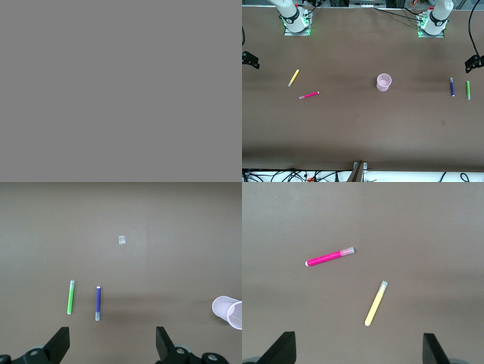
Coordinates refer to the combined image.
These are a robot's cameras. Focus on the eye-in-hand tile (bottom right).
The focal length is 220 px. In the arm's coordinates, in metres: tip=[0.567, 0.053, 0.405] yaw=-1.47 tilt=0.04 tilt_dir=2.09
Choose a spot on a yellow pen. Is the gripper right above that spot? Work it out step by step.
Yellow pen: pixel (375, 303)
Spot straight below the gripper: (375, 261)
Gap right in the picture: about -0.003 m
Gap up in the picture: about -0.114 m
Picture right, in the arm's axes = (cos(yaw), sin(yaw)) = (cos(-1.47), sin(-1.47)) = (0.101, -0.995)
Picture up, in the arm's axes = (-sin(yaw), cos(yaw)) = (0.995, 0.101)
Move = gap right * picture right + gap up * picture up = -0.003 * (0.101, -0.995) + (-0.114) * (0.995, 0.101) = (-0.114, -0.009) m
Goal = tip + move = (0.567, 0.053) + (-0.114, -0.009) = (0.453, 0.044) m
Distance to move = sqrt((-0.114)^2 + (-0.009)^2) = 0.114 m
Lined up (within 0.02 m)? 0.114 >= 0.02, so no
